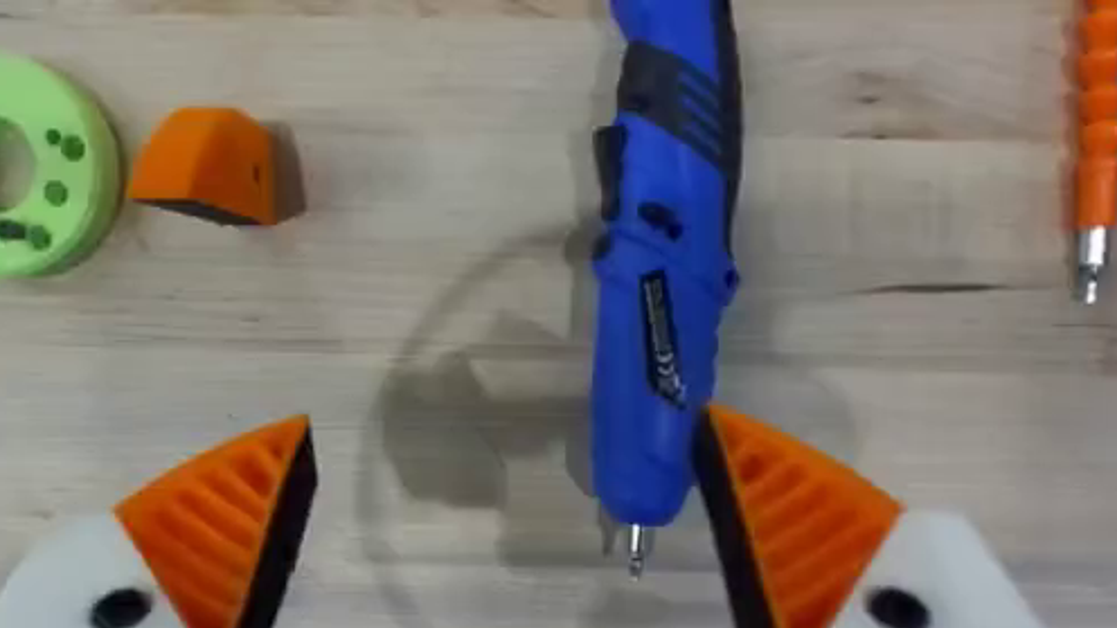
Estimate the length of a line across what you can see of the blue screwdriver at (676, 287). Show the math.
Physical span: about 5.1 cm
Edge pixels: (599, 286), (734, 289)
Span in pixels = sqrt((734 - 599)^2 + (289 - 286)^2) = 135 px
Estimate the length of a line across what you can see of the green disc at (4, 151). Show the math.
Physical span: about 8.8 cm
Edge pixels: (4, 55), (4, 275)
Span in pixels = 275 - 55 = 220 px
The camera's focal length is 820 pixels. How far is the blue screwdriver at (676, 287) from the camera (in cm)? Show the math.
Distance = focal length * physical span / span in pixels = 820 * 5.1 / 135 = 31.0 cm
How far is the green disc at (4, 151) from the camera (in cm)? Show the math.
Distance = focal length * physical span / span in pixels = 820 * 8.8 / 220 = 32.8 cm
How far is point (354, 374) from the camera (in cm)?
35.2
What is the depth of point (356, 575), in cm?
36.1
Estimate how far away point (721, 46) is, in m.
0.298
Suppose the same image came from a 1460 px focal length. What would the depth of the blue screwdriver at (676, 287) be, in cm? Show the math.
Distance = focal length * physical span / span in pixels = 1460 * 5.1 / 135 = 55.2 cm
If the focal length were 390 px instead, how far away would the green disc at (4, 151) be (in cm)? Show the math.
Distance = focal length * physical span / span in pixels = 390 * 8.8 / 220 = 15.6 cm
